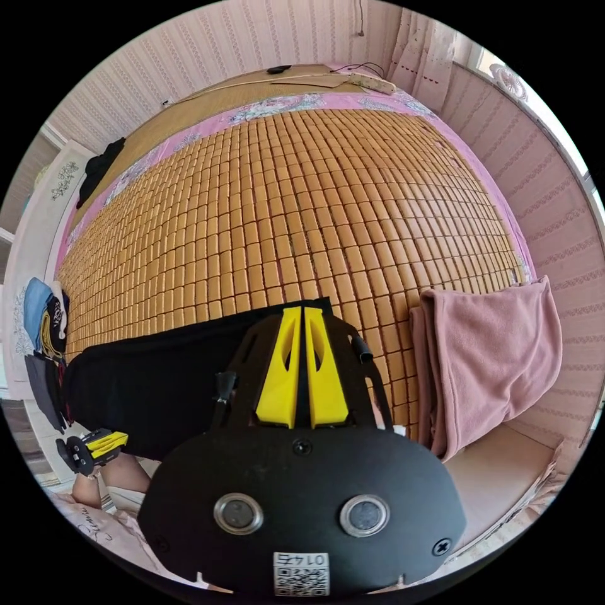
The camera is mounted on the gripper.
What's the distance to the surface at x=186, y=380 from the camera position (centimeters)? A rough figure will do.
21

What's the distance to the surface at x=241, y=276 from the camera position (centimeters)? A rough figure will do.
23

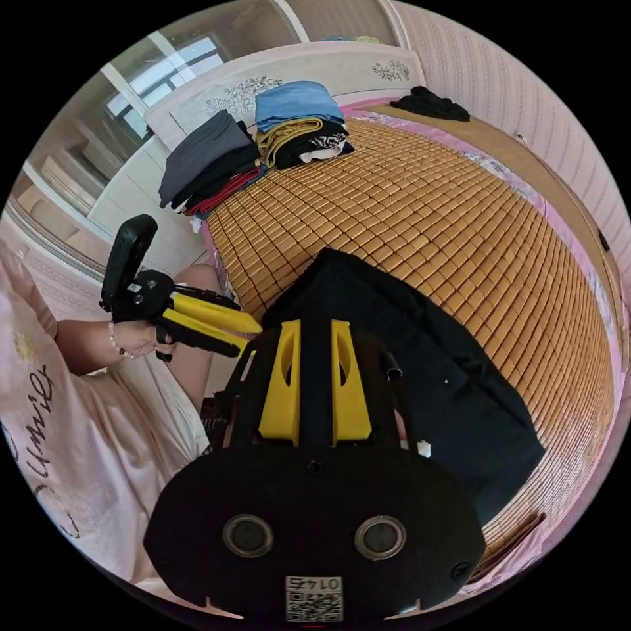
What's the distance to the surface at x=163, y=251 from the camera position (centimeters)? A rough figure will do.
92

What's the distance to the surface at x=376, y=405 from the camera position (centimeters)? A rough figure will do.
7

